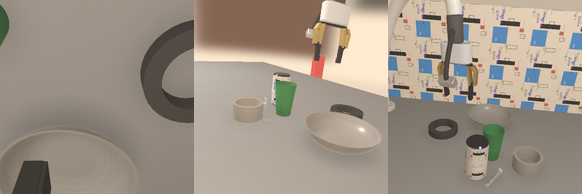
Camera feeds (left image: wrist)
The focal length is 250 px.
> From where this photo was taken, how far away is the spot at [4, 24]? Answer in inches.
about 9.7 in
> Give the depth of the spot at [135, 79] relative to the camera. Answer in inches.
about 11.8 in
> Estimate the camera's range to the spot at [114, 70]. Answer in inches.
about 11.5 in
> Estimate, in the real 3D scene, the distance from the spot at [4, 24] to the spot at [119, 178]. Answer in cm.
about 25.5 cm
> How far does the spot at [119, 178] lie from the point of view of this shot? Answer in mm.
about 364 mm
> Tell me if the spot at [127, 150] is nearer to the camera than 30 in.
yep
